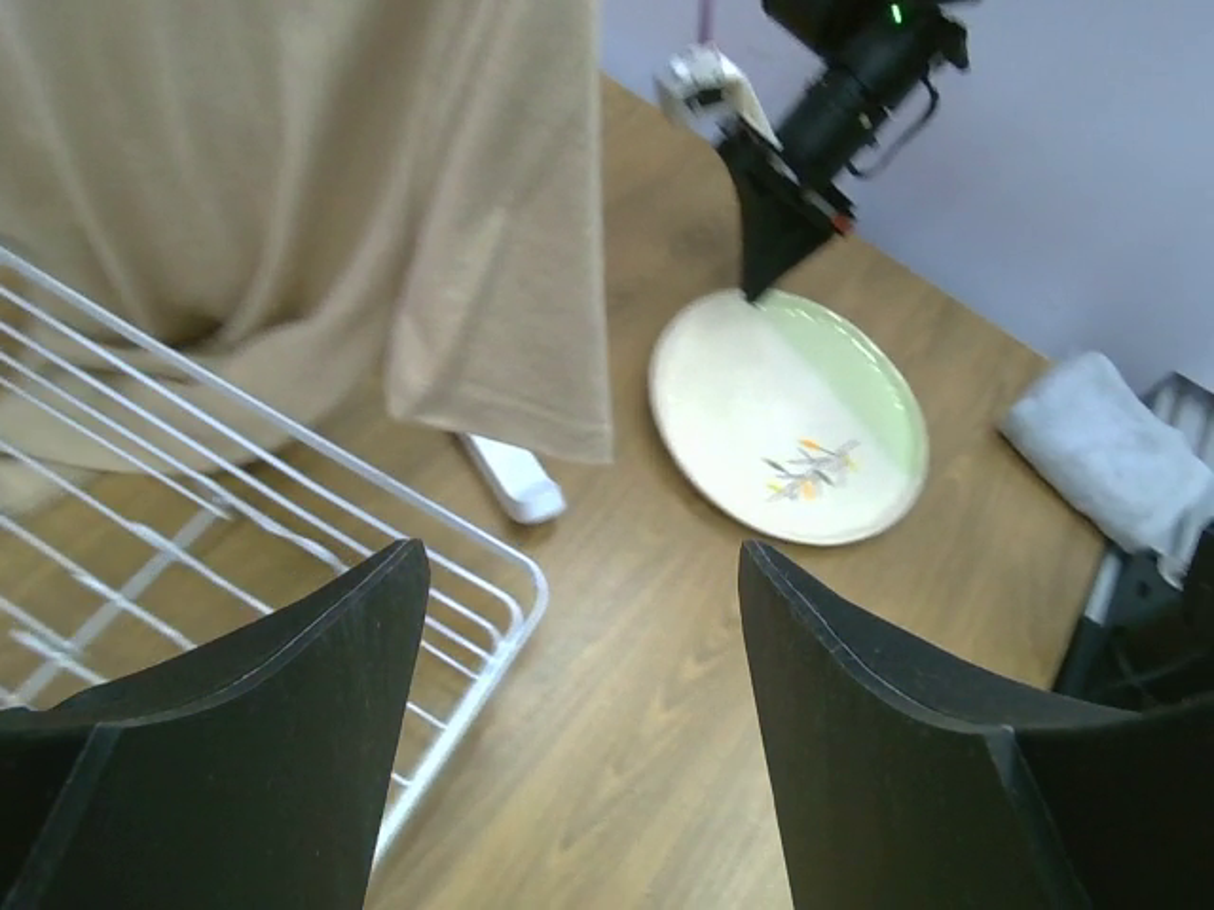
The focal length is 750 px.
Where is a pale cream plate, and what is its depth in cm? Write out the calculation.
Location: (786, 416)
Edges: (681, 312), (893, 524)
Span in pixels = sqrt((893 - 681)**2 + (524 - 312)**2) = 300 px
Real span ~ 21.9 cm
Depth = focal length * real span / span in pixels = 750 * 21.9 / 300 = 54.8 cm
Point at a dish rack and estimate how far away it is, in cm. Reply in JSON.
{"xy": [148, 560], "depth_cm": 40.0}
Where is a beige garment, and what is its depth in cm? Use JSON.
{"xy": [317, 194], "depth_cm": 27.5}
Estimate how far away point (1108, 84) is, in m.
0.56
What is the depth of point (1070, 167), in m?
0.61
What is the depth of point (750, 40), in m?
0.70
